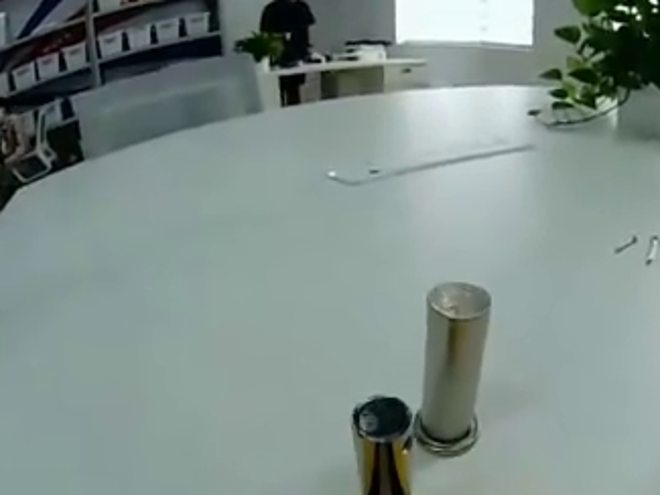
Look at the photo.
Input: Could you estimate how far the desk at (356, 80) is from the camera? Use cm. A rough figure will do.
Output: 326 centimetres
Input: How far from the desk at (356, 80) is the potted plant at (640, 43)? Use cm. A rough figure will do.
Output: 285 centimetres
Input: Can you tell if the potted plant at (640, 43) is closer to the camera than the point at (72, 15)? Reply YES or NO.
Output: YES
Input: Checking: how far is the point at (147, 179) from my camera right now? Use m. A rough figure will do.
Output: 0.54 metres
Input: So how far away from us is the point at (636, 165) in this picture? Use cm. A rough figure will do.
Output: 48 centimetres
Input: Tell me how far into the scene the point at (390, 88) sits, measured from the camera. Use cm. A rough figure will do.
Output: 304 centimetres
